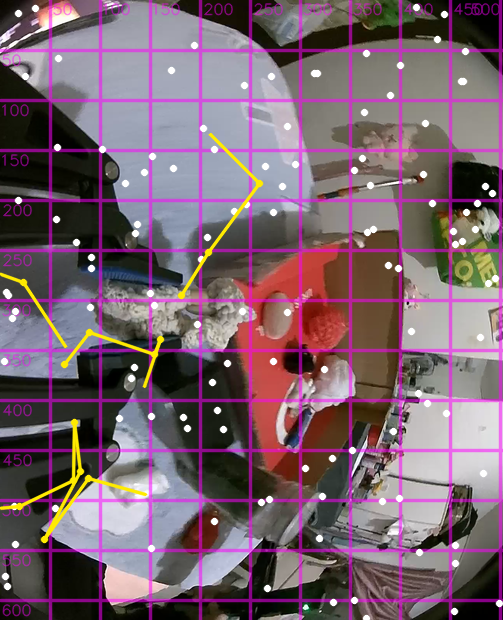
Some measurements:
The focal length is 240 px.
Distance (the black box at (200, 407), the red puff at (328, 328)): 235 millimeters.
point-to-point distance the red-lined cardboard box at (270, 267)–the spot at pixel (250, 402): 113 millimeters.
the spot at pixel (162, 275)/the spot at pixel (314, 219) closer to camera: The spot at pixel (162, 275).
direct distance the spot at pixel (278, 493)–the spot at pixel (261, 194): 292 millimeters.
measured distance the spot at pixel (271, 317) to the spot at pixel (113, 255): 206 millimeters.
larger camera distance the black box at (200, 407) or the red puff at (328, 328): The red puff.
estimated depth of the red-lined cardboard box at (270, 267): 164 millimeters.
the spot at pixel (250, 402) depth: 193 millimeters.
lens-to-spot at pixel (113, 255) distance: 74 millimeters.
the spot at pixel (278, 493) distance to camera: 138 millimeters.
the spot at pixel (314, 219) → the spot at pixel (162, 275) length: 325 millimeters.
